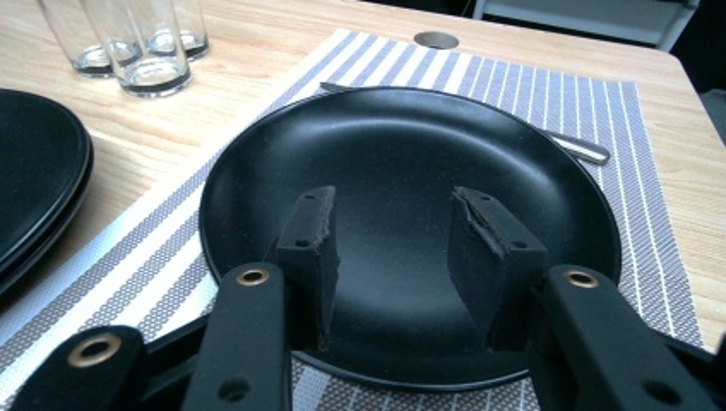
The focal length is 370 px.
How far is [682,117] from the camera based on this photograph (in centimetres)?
31.3

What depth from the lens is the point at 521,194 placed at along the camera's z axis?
221 mm

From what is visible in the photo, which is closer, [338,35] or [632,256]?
[632,256]

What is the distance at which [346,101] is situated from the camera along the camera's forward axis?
10.44 inches

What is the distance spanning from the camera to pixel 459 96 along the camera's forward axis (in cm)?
26.3

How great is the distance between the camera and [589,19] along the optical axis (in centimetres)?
150.9

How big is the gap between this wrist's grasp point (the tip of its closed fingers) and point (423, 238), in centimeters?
9.1

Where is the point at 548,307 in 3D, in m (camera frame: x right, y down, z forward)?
(0.034, 0.018, 0.067)

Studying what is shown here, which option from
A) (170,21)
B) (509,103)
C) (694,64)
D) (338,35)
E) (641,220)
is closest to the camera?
(641,220)

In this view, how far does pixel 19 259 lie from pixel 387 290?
0.159 m

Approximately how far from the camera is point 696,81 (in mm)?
1687

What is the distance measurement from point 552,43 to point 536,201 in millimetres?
290

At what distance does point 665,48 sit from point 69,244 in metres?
1.946

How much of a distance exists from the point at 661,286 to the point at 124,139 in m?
0.348

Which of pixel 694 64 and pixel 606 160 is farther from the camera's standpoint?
pixel 694 64

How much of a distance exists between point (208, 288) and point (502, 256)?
0.153 m

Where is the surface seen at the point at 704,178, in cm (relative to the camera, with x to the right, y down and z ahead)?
(23.7, -1.8, 25.5)

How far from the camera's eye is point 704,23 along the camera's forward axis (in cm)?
155.3

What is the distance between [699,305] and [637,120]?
180 millimetres

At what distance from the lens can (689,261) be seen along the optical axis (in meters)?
0.204

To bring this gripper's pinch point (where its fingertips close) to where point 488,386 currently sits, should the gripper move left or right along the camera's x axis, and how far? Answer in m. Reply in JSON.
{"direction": "right", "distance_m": 0.035}

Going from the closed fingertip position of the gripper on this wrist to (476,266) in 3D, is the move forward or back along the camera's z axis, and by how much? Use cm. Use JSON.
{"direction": "back", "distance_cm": 2.7}

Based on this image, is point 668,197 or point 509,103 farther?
point 509,103

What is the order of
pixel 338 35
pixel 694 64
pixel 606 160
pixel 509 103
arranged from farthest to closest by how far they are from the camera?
pixel 694 64, pixel 338 35, pixel 509 103, pixel 606 160

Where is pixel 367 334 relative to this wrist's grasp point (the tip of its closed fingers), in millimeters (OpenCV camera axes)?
(-7, 49, 47)

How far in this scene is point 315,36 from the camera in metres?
0.405

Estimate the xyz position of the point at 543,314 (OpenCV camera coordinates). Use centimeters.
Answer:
(3.4, 2.0, 6.9)
